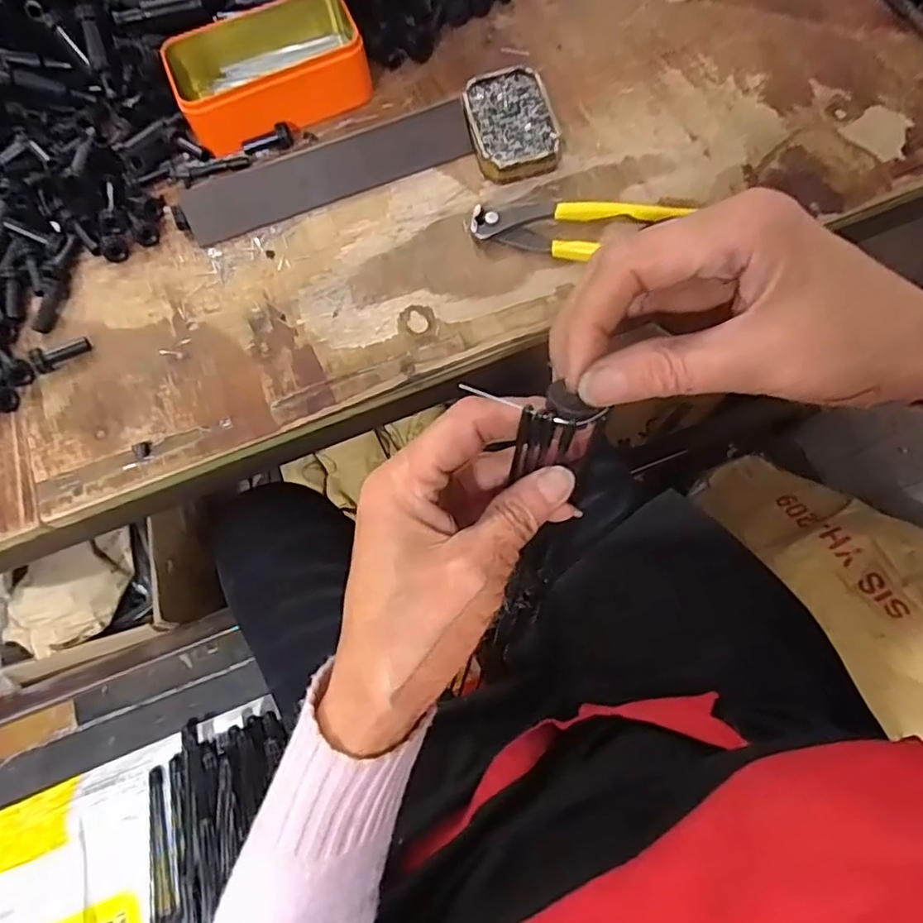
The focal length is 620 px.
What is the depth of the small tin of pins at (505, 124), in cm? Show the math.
Edge pixels: (498, 70), (527, 177)
Real span ≈ 8.3 cm
Span in the image = sqrt((527 - 498)^2 + (177 - 70)^2) = 111 px
Depth = focal length * real span / span in the image = 620 * 8.3 / 111 = 46.4 cm
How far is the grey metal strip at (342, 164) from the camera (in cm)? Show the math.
Edge pixels: (185, 220), (466, 121)
Real span ≈ 22.2 cm
Span in the image = sqrt((466 - 185)^2 + (220 - 121)^2) = 298 px
Depth = focal length * real span / span in the image = 620 * 22.2 / 298 = 46.2 cm
